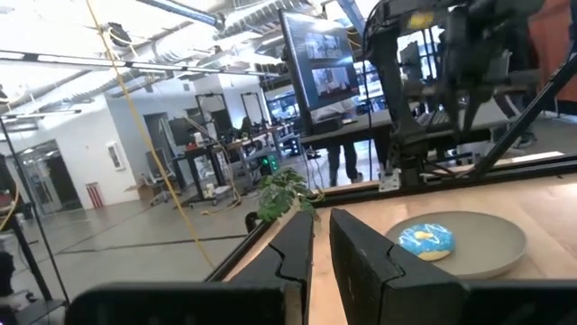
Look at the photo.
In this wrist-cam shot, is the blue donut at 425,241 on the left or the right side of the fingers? Right.
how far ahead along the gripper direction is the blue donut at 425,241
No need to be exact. 11 inches.
